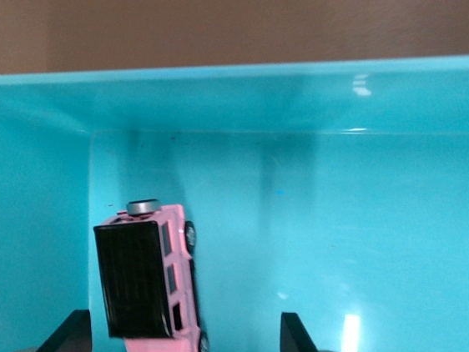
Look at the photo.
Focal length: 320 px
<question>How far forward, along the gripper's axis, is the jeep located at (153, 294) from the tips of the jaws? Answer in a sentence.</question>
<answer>Along the tool axis, the jeep located at (153, 294) sits beyond the tool tip by 2.8 cm.</answer>
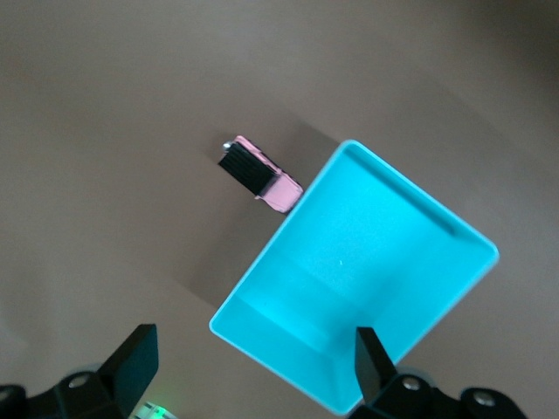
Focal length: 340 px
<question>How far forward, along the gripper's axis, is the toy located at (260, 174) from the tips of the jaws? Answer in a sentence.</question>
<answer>Along the tool axis, the toy located at (260, 174) sits beyond the tool tip by 31.2 cm.</answer>
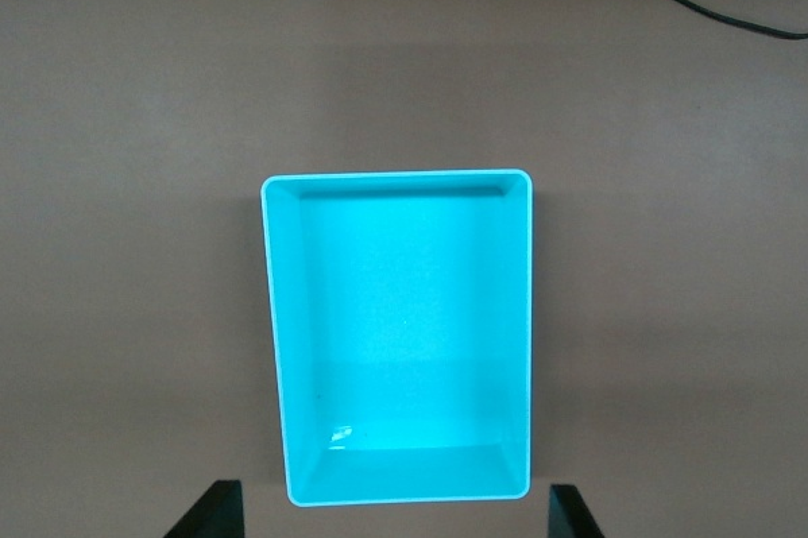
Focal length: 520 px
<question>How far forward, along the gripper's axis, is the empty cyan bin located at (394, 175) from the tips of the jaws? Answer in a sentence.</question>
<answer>Along the tool axis, the empty cyan bin located at (394, 175) sits beyond the tool tip by 31.3 cm.</answer>
